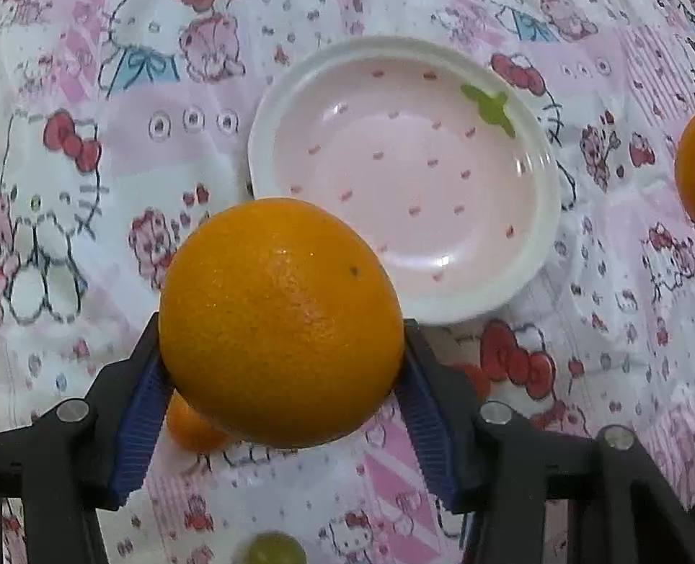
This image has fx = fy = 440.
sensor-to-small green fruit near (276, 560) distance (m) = 0.19
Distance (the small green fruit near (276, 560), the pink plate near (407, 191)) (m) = 0.23
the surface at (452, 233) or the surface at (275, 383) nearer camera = surface at (275, 383)
